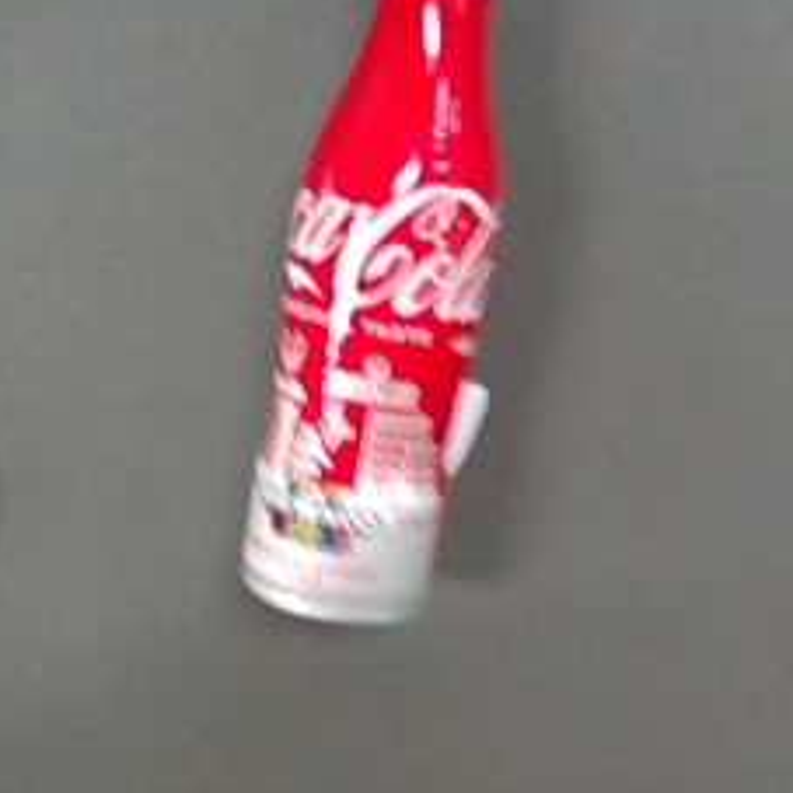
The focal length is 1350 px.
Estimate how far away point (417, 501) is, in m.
0.351
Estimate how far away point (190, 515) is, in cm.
39.1
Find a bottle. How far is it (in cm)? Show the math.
Location: (396, 214)
Opposite edges: (292, 232), (489, 260)
Size in the image = sqrt((489 - 292)**2 + (260 - 232)**2) = 199 px
Physical size ~ 4.9 cm
Depth = focal length * physical size / size in the image = 1350 * 4.9 / 199 = 33.2 cm
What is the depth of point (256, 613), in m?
0.398
